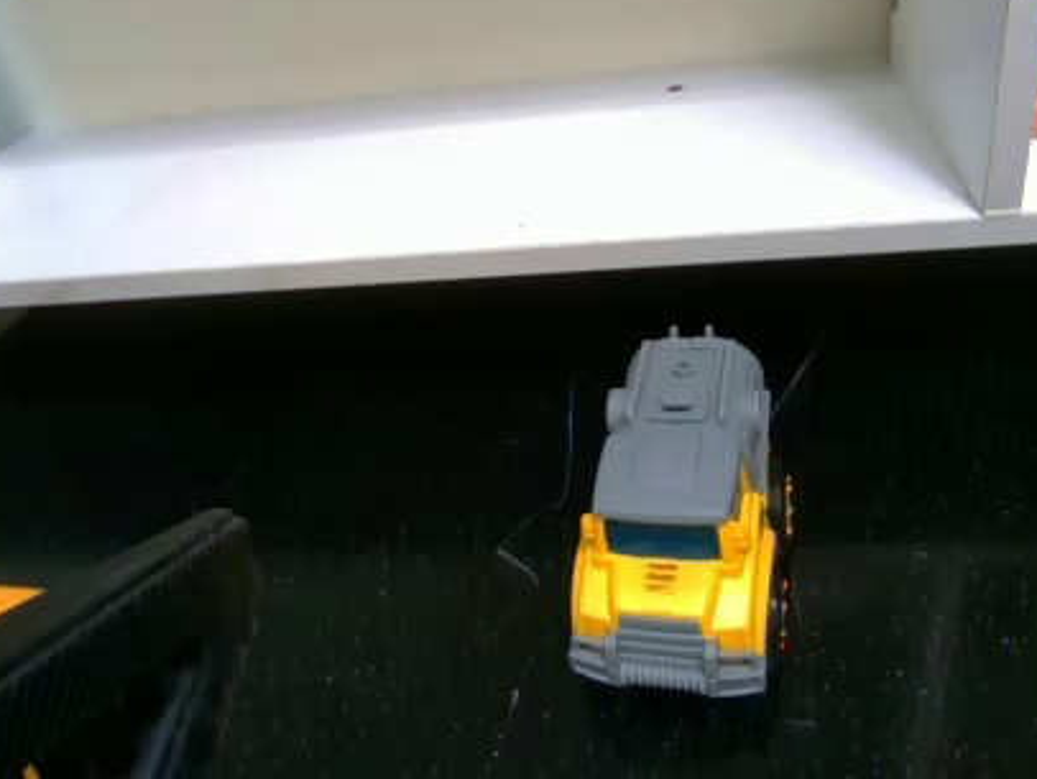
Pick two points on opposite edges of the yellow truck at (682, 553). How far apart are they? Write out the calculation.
Actual span ≈ 10.7 cm
Edge pixels: (677, 687), (691, 337)
Span in pixels = √((691 − 677)² + (687 − 337)²) = 350 px
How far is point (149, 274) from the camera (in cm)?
33.8
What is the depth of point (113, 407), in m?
0.43
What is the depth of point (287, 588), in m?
0.31
